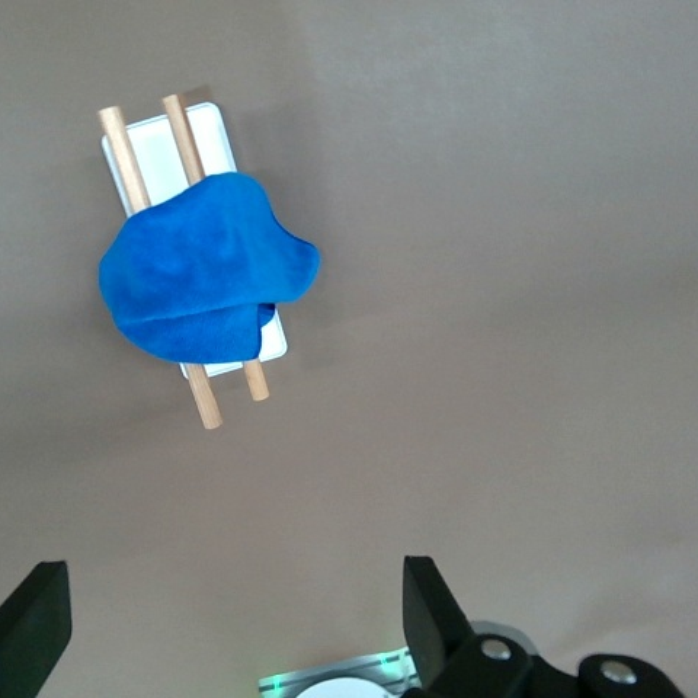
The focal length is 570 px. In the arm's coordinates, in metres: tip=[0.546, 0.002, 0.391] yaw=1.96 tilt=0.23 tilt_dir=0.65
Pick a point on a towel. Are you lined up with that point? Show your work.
Towel: pixel (201, 285)
Going straight down, the gripper lands at: (238, 333)
Offset right in the picture ≈ -0.025 m
Offset up in the picture ≈ 0.035 m
Picture right, in the arm's axes = (cos(yaw), sin(yaw)) = (cos(1.96), sin(1.96)) = (-0.379, 0.925)
Picture up, in the arm's axes = (-sin(yaw), cos(yaw)) = (-0.925, -0.379)
Move = offset right × picture right + offset up × picture up = -0.025 × (-0.379, 0.925) + 0.035 × (-0.925, -0.379) = (-0.023, -0.036) m
Goal = tip + move = (0.546, 0.002) + (-0.023, -0.036) = (0.523, -0.034) m
Length of the move = √((-0.023)² + (-0.036)²) = 0.043 m
Lined up (within 0.02 m)? 0.043 ≥ 0.02, so no
